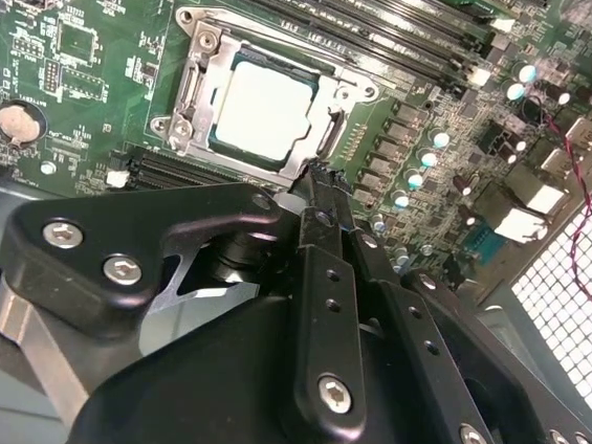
### I'm wondering how far the spot at pixel (366, 94) is from the cpu cover near (197, 93).
~8.3 cm.

### The cpu cover near (197, 93) — depth?
~20.0 cm.

### how far between the spot at pixel (375, 285) and the spot at pixel (57, 118)
~19.2 cm.

### From the viewpoint of this shot, is the spot at pixel (416, 436) under 3 cm away? (Y/N)
N.

### Tell me the distance from the viewpoint to the spot at pixel (72, 50).
~19.2 cm.

### what depth is the spot at pixel (239, 74) at
~19.3 cm.

